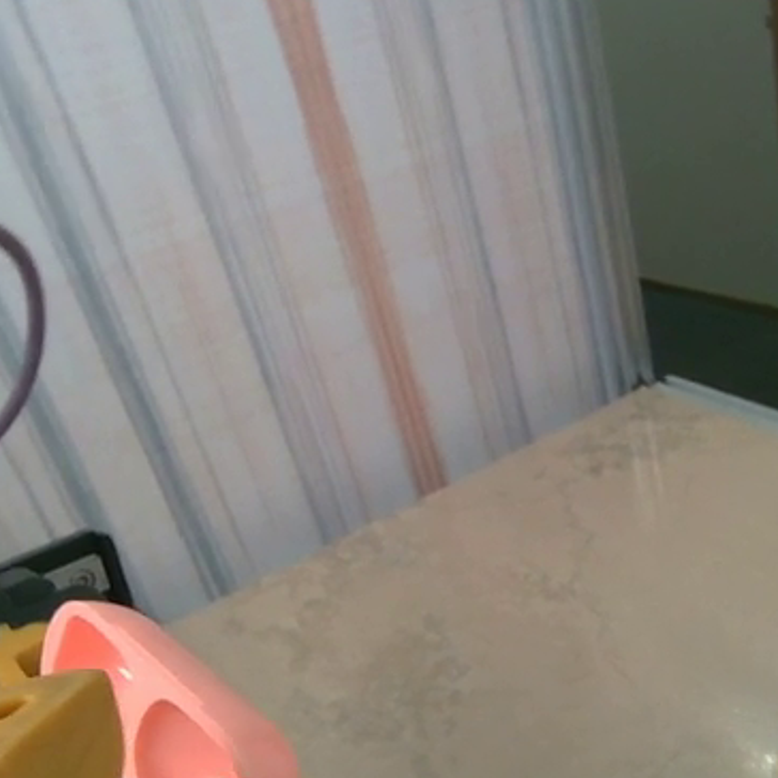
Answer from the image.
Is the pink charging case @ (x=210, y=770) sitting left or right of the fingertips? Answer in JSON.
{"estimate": "left"}
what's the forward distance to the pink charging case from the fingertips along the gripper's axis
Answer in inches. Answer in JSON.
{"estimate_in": 0.4}
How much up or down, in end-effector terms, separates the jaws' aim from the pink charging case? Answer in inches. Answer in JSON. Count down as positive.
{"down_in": 0.7}
